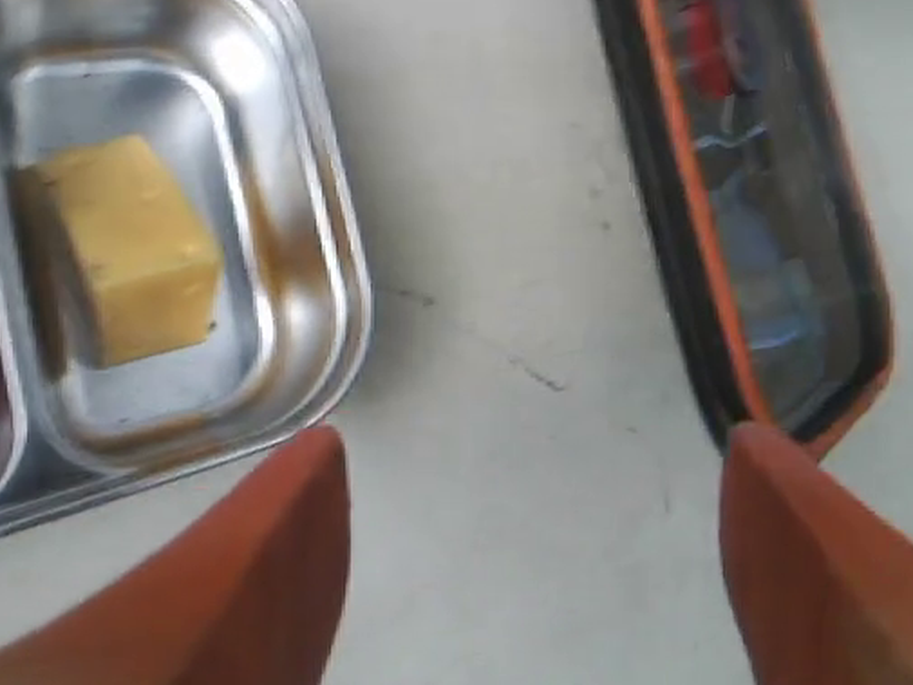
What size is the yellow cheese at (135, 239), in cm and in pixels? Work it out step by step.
Actual size ≈ 6.9 cm
Edge pixels: (100, 146), (176, 347)
Apparent size = √((176 - 100)² + (347 - 146)²) = 215 px
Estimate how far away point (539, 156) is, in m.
0.384
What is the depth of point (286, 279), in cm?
29.8
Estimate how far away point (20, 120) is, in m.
0.286
